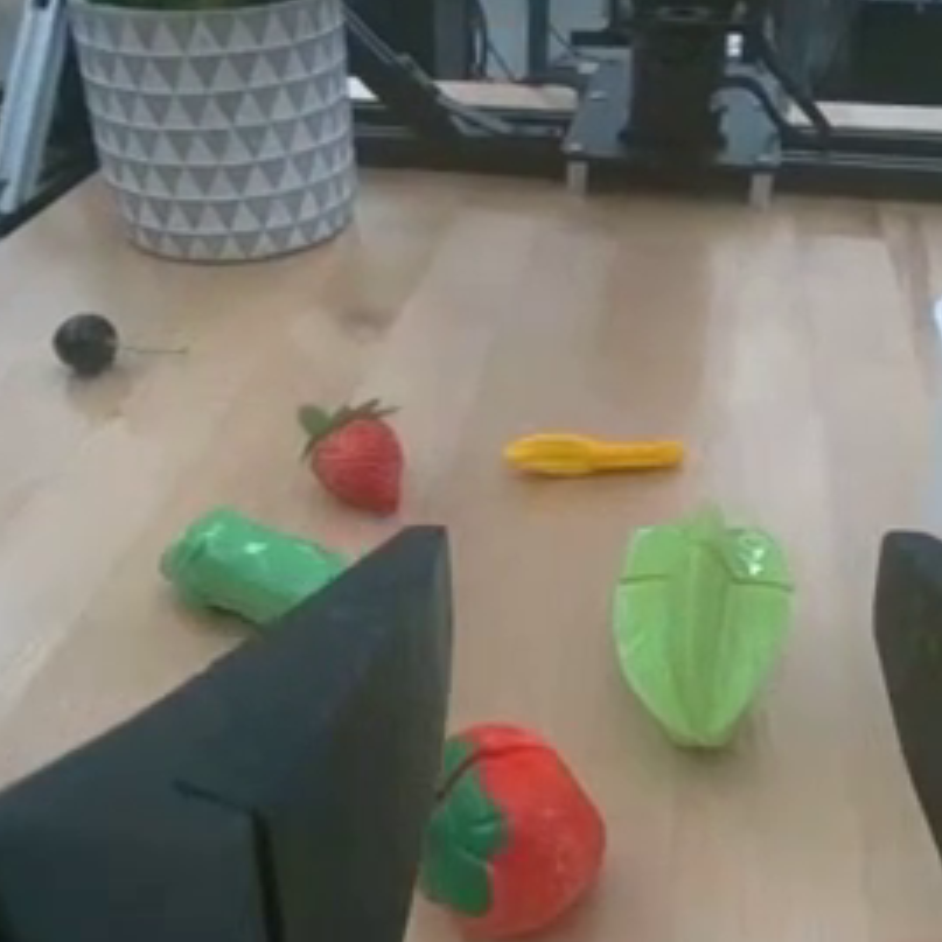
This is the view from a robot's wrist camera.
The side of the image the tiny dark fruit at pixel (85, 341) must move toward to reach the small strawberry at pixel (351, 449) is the right.
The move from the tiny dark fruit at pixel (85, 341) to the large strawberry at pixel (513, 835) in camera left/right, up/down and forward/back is 0.19 m right, 0.12 m down and 0.23 m back.
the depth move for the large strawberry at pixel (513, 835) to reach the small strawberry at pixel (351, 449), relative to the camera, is farther
